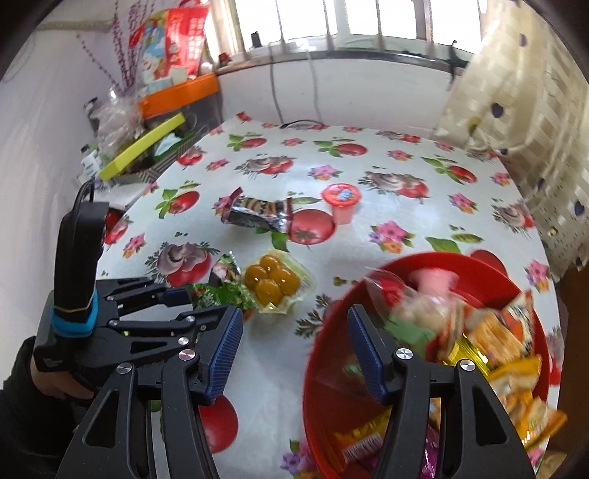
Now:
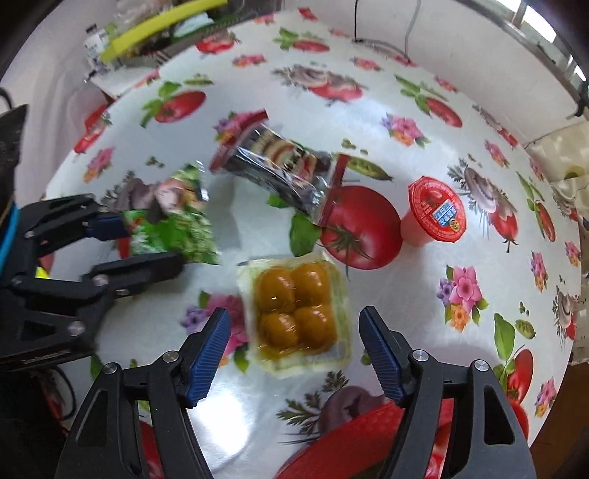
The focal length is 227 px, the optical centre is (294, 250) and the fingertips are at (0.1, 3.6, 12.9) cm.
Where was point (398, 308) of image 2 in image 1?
[346, 255]
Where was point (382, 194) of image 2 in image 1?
[316, 209]
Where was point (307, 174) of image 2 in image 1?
[272, 212]
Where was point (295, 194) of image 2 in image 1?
[269, 223]
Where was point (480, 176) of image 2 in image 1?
[384, 174]
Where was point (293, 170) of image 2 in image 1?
[264, 212]
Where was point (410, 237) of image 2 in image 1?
[339, 221]
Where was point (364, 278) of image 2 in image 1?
[319, 247]
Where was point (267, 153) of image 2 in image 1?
[248, 206]
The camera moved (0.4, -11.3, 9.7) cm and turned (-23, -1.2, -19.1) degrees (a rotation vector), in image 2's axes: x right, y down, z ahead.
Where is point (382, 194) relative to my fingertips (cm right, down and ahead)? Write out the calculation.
In image 1: (316, 209)
Lens distortion: small
With the camera's turn undone = (316, 209) rotated by (23, 1.2, 19.1) degrees = (356, 116)
Shift in y = 116 − 194 = -78 px
Pixels from centre = 116 − 250 = -134 px
Depth = (focal length × move down − pixels from centre × move ahead) ÷ shift = (227 × (-11.3) − (-134) × 9.7) ÷ (-78) = (-2565.1 − (-1299.8)) ÷ (-78) = -1265.3 ÷ (-78) = 16.2 cm
Right of the camera ≈ 6.8 cm
Down from the camera ≈ -4.3 cm
From the fingertips = (right, down, depth) − fingertips = (6.8, -4.3, 16.2) − (0.1, 3.6, 12.9) = (6.7, -7.9, 3.3) cm
Would closing now pinch that exact spot? no
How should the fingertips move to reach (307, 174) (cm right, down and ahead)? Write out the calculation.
In image 1: (272, 212)
Lens distortion: small
With the camera's turn undone = (272, 212) rotated by (23, 1.2, 19.1) degrees = (306, 102)
Shift in y = 102 − 174 = -72 px
Pixels from centre = 102 − 250 = -148 px
Depth = (focal length × move down − pixels from centre × move ahead) ÷ shift = (227 × (-11.3) − (-148) × 9.7) ÷ (-72) = (-2565.1 − (-1435.6)) ÷ (-72) = -1129.5 ÷ (-72) = 15.7 cm
Right of the camera ≈ 1.0 cm
Down from the camera ≈ -5.5 cm
From the fingertips = (right, down, depth) − fingertips = (1.0, -5.5, 15.7) − (0.1, 3.6, 12.9) = (0.9, -9.1, 2.8) cm
Would closing now pinch that exact spot? no
